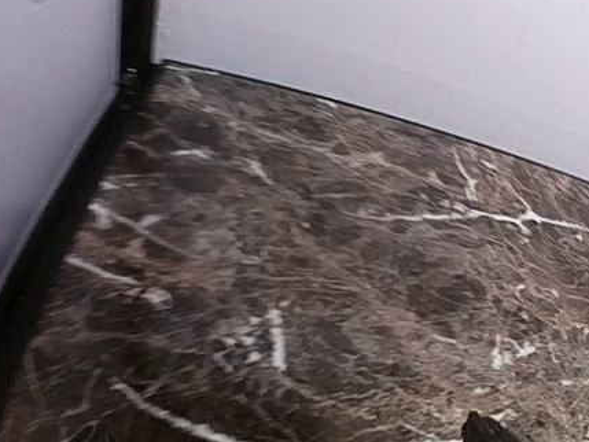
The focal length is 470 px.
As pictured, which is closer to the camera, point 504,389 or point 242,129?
point 504,389

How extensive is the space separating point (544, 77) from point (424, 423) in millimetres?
358

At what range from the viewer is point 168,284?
0.263 meters

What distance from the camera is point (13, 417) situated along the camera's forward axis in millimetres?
188

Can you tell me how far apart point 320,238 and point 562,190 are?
0.294 meters

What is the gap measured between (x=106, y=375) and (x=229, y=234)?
120 mm

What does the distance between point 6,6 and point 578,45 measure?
0.476 metres

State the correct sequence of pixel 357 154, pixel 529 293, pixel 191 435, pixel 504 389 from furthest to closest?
pixel 357 154, pixel 529 293, pixel 504 389, pixel 191 435

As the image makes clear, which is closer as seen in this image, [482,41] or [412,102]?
[482,41]

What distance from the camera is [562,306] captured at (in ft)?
1.086

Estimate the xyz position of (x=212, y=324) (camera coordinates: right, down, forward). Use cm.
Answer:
(-4.5, 5.8, 25.5)

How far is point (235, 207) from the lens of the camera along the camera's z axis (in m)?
0.316

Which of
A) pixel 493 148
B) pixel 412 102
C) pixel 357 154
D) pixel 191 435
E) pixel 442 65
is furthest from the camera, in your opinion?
pixel 493 148

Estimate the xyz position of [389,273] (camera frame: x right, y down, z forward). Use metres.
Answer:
(0.063, 0.036, 0.311)

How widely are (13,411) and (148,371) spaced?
0.075 meters

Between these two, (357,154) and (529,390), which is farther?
(357,154)

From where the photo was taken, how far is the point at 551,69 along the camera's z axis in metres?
0.409

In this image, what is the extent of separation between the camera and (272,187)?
33.7 cm

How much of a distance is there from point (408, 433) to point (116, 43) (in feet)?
1.298

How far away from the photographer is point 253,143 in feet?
1.189

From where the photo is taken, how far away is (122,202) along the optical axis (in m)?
0.293

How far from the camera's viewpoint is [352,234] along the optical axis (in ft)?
1.068

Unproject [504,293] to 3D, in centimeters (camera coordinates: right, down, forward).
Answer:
(15.7, 5.5, 32.6)
